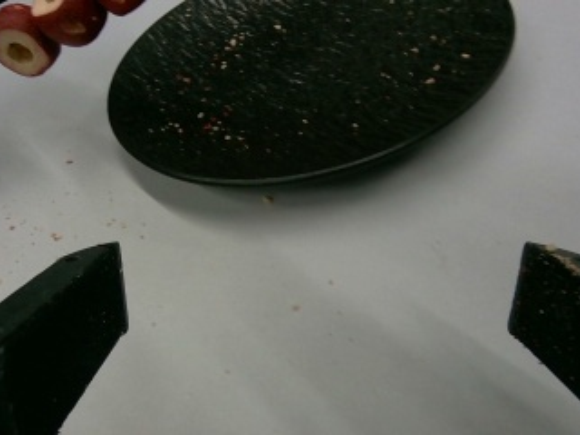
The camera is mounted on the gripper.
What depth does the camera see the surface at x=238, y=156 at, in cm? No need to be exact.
17
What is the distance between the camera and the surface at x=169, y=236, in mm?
172
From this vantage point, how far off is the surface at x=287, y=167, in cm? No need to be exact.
15
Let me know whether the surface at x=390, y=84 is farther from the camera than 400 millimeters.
No
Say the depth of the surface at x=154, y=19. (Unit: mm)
309
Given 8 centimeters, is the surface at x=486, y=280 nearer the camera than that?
No
